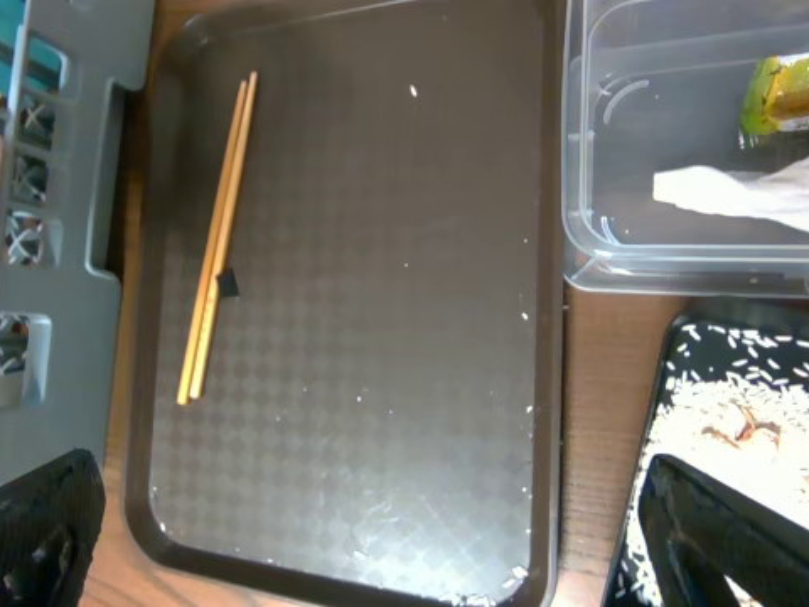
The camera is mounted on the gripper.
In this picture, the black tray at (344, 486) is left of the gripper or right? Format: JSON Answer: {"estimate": "left"}
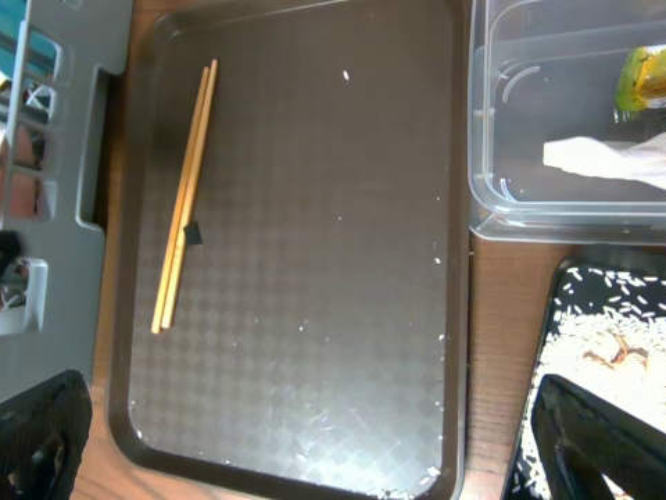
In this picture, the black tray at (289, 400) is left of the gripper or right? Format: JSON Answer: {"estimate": "left"}
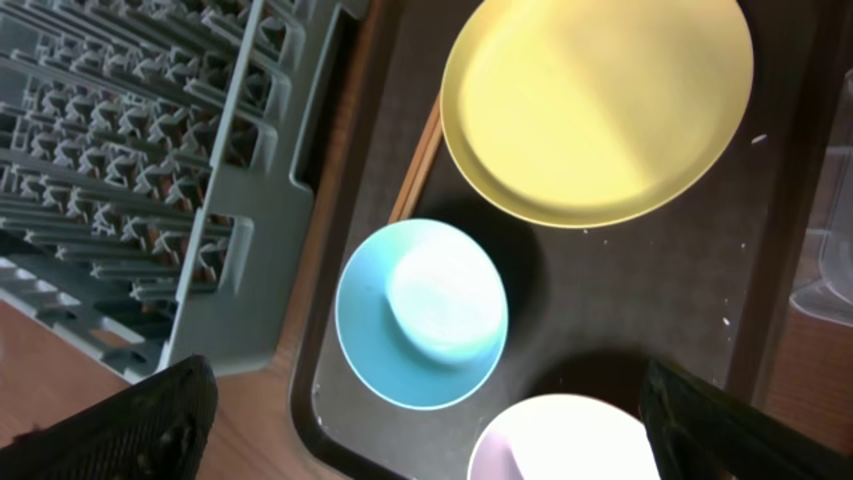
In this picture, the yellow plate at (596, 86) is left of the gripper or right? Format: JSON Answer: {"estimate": "right"}
